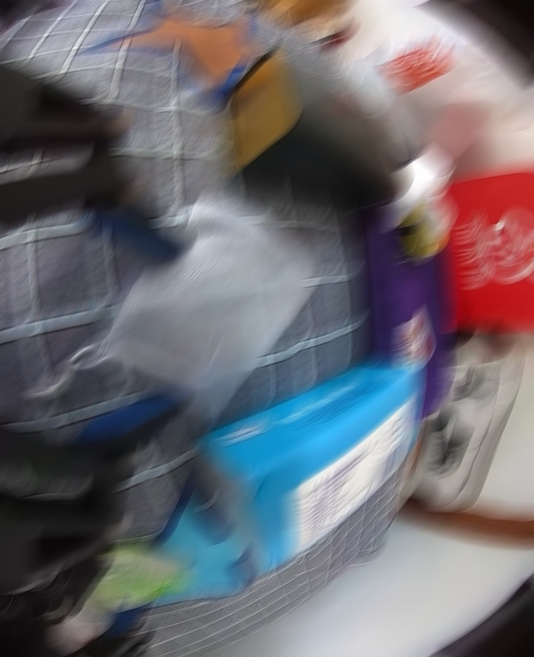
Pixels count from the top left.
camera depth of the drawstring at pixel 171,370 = 4.6 inches.
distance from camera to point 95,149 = 2.1 inches.
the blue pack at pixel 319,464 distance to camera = 3.9 inches.
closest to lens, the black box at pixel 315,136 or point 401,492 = The black box at pixel 315,136.
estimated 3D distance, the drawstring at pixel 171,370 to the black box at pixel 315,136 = 5.3 inches.
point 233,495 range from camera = 3.6 inches.
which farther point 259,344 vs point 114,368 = Point 259,344.
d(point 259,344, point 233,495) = 3.3 inches.
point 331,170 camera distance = 4.8 inches.
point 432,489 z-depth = 11.7 inches.
